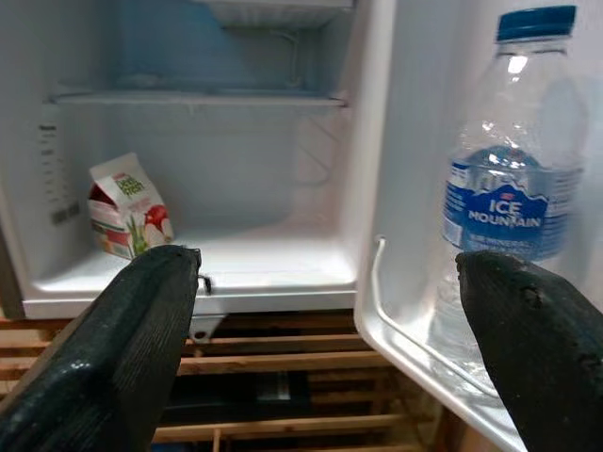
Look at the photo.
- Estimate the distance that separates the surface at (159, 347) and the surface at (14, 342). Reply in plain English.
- ~411 millimeters
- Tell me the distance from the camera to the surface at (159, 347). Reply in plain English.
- Roughly 71 millimeters.
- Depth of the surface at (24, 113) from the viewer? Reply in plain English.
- Depth: 376 millimeters.
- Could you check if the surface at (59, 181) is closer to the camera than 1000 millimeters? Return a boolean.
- true
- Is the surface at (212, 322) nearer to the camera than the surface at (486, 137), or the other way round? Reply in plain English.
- The surface at (486, 137) sits closer.
